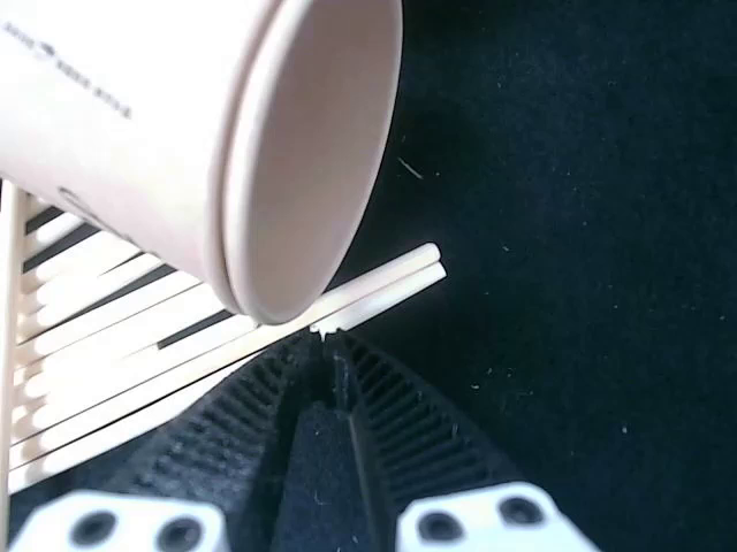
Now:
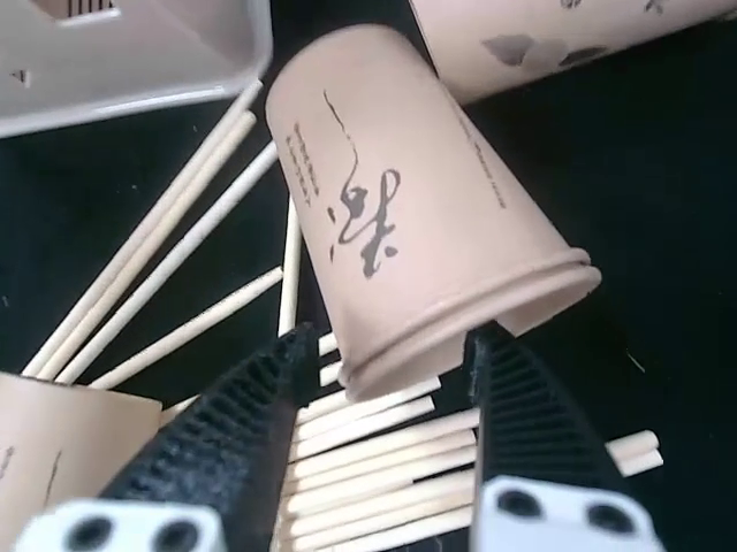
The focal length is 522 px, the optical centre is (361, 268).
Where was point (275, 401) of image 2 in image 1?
on the gripper
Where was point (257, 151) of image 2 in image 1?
out of view
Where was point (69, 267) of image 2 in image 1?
out of view
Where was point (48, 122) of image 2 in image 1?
out of view
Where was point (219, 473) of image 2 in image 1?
on the gripper
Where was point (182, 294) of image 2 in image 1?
out of view
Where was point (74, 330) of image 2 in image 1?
out of view
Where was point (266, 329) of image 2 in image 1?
out of view
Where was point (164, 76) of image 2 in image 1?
out of view
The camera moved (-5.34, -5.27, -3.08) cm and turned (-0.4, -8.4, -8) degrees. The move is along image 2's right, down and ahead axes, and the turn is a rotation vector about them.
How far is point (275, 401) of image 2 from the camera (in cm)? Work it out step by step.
In image 1: it moves with the camera, so can't triangulate
Estimated depth ≈ 10.5 cm
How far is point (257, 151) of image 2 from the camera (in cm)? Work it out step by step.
In image 1: out of view, so can't triangulate
Estimated depth ≈ 20.5 cm
